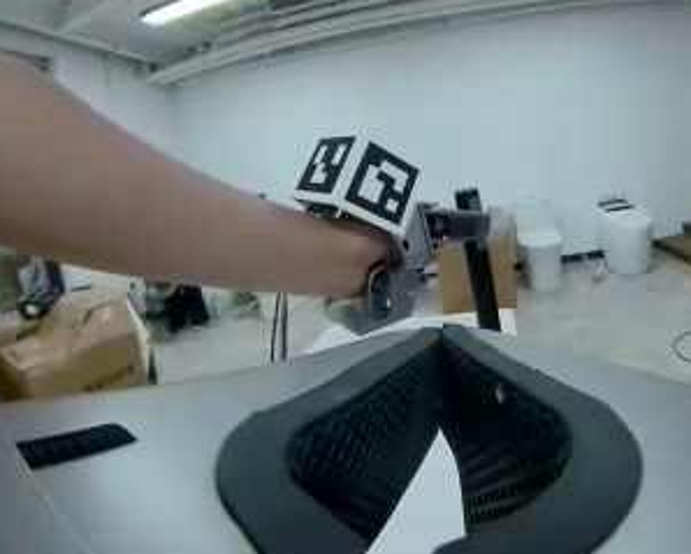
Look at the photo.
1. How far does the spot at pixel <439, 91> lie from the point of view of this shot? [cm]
Approx. 282.4 centimeters.
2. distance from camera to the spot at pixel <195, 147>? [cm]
Approx. 390.7 centimeters.
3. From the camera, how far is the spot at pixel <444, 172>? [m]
Approx. 3.071 meters.
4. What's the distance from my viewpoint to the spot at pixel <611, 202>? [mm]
Approx. 2595 millimeters.
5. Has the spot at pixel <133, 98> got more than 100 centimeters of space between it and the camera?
Yes.
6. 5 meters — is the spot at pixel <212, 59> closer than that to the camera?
Yes.
